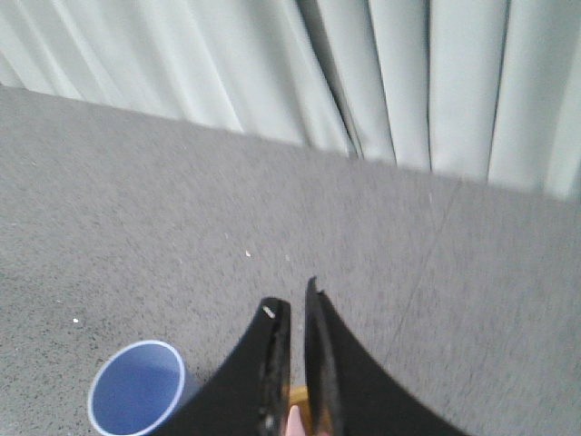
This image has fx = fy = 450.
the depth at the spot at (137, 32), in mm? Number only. 703
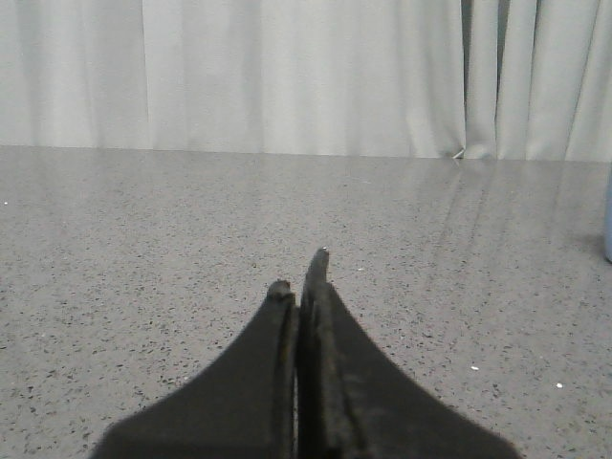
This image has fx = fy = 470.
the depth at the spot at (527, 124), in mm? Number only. 796
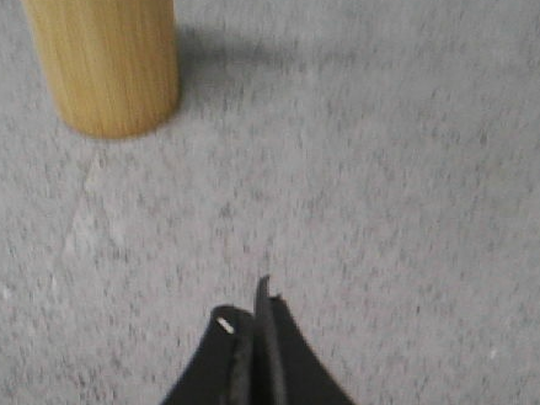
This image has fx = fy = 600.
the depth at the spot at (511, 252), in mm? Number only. 336
